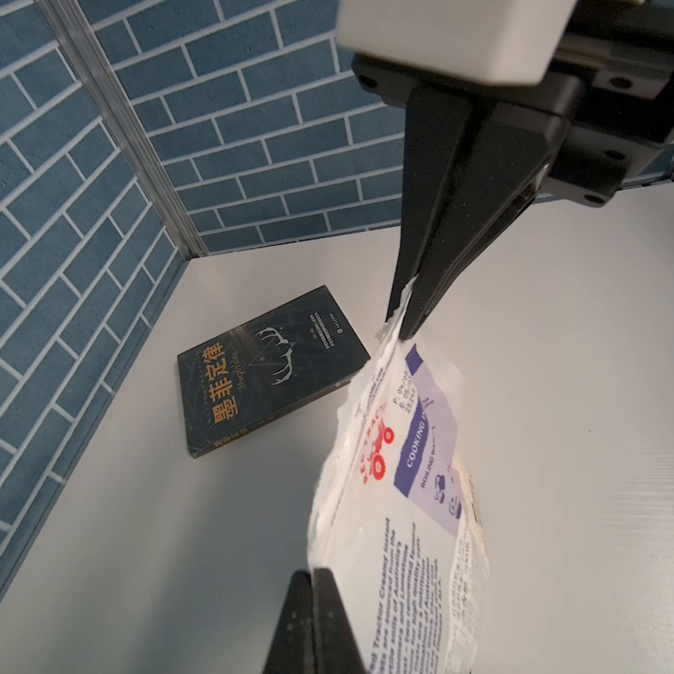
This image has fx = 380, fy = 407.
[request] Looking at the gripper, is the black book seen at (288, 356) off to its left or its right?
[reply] Left.
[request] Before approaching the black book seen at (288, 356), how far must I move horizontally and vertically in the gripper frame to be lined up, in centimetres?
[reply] 3 cm left and 10 cm down.
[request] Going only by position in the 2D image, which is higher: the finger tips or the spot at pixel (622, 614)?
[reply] The finger tips.
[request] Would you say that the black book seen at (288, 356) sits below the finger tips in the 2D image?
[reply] No.
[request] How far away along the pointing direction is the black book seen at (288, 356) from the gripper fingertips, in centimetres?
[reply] 31 cm.
